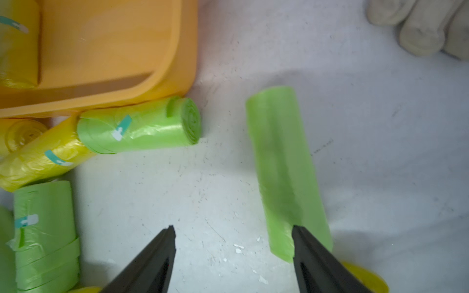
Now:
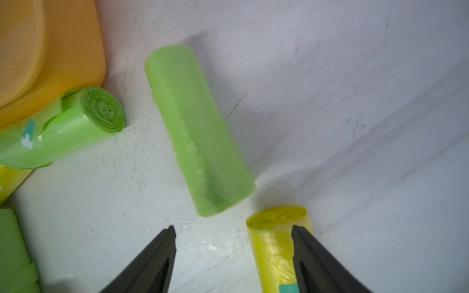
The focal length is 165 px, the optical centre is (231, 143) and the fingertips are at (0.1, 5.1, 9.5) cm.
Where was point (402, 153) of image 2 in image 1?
out of view
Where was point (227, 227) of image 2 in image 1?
[283, 265]
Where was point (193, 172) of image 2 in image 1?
[277, 209]
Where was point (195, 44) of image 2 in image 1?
[288, 80]
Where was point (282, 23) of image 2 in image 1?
[384, 84]
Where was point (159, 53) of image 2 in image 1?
[268, 92]
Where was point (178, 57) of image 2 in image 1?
[284, 99]
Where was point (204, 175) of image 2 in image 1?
[286, 215]
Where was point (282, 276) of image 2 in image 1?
out of view
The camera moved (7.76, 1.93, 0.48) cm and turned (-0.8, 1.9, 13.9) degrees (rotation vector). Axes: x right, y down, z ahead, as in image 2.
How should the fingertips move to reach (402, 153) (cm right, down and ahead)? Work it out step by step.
In image 1: out of view, so can't triangulate
Estimated depth ≈ 14.0 cm
Right of the camera = (x - centre x) · depth / focal length = (402 - 231) · 14.0 / 165 = 14.5 cm
Down from the camera = (y - centre y) · depth / focal length = (153 - 143) · 14.0 / 165 = 0.8 cm
From the fingertips = (right, down, depth) - fingertips = (14.5, 0.8, 14.0) - (0.1, 5.1, 9.5) = (14.4, -4.3, 4.5) cm
If I closed now, would that point be between the fingertips? no
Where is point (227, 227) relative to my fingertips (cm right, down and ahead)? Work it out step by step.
In image 1: (283, 265)
Lens distortion: small
Corrected for the turn = (283, 265) rotated by (0.8, -1.9, -13.9) degrees = (303, 245)
Shift in x = 303 - 227 = 76 px
Pixels from centre = 303 - 231 = 72 px
Depth = (focal length · move right - pixels from centre · move ahead) / shift = (165 · 7.76 - 72 · 0.48) / 76 = (1280.4 - 34.56) / 76 = 1245.84 / 76 = 16.4 cm
Right of the camera ≈ -0.4 cm
Down from the camera ≈ 7.8 cm
From the fingertips = (right, down, depth) - fingertips = (-0.4, 7.8, 16.4) - (0.1, 5.1, 9.5) = (-0.5, 2.7, 6.9) cm
If I closed now, would that point be between the fingertips? no
